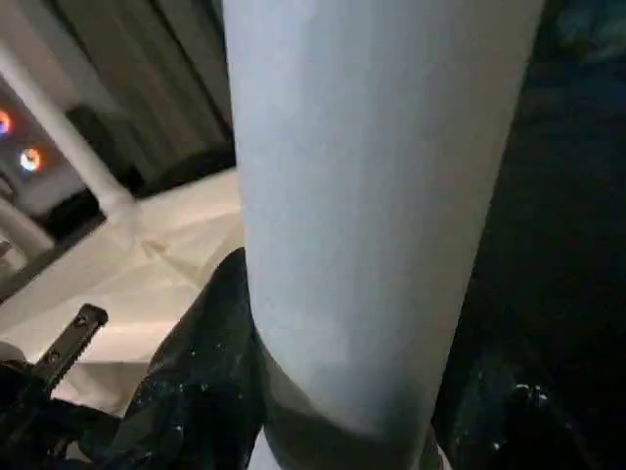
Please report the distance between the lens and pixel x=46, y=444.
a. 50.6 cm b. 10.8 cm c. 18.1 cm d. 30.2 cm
c. 18.1 cm
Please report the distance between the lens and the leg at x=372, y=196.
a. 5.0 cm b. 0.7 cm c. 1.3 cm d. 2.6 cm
a. 5.0 cm
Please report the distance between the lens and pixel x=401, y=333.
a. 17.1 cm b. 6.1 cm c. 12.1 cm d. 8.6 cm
b. 6.1 cm
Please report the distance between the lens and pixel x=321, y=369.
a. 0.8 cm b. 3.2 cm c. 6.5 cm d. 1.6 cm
c. 6.5 cm
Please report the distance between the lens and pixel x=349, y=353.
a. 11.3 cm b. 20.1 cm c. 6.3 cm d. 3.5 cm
c. 6.3 cm
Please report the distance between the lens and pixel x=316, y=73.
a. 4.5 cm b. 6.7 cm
a. 4.5 cm
